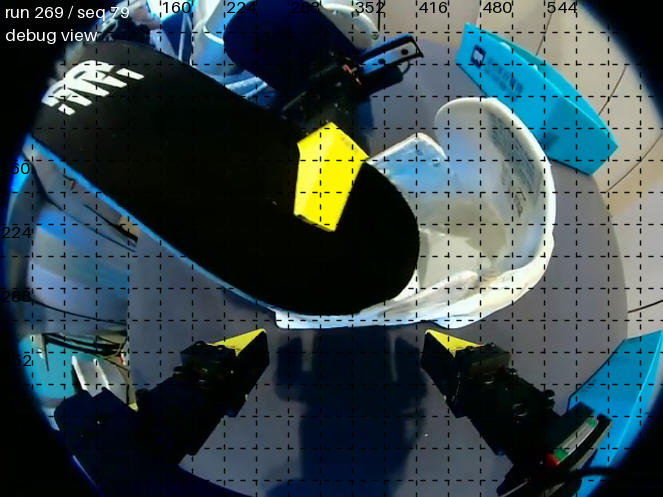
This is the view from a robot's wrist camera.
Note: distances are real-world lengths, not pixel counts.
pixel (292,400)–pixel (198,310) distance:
0.14 m.
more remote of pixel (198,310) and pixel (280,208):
Pixel (198,310).
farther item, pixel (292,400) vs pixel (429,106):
Pixel (429,106).
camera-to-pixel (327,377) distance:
0.17 m.
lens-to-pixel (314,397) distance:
0.17 m.
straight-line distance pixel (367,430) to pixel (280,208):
0.20 m.
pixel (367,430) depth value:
0.15 m.
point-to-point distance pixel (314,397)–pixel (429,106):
0.42 m.
